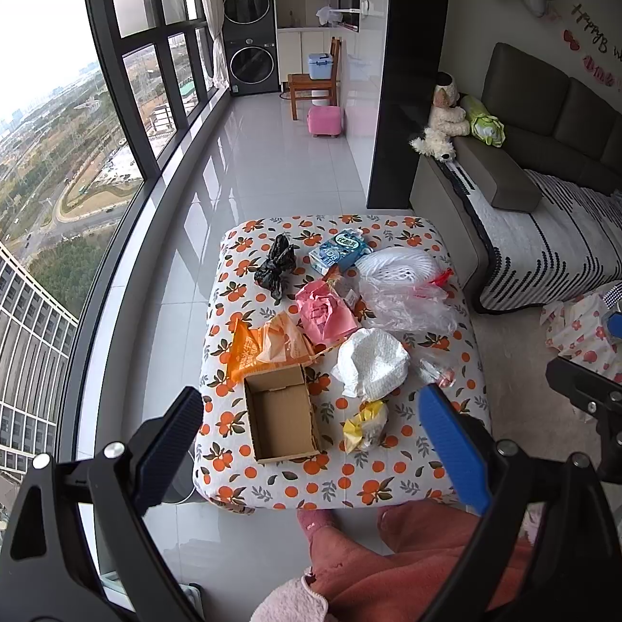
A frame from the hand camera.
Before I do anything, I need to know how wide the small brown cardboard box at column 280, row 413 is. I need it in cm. About 10.5 centimeters across.
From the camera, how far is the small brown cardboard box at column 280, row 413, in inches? Approximately 18.1 inches.
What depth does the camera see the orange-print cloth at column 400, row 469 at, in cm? Approximately 41.0 centimeters.
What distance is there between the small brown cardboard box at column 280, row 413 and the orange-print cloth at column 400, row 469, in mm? About 219 millimeters.
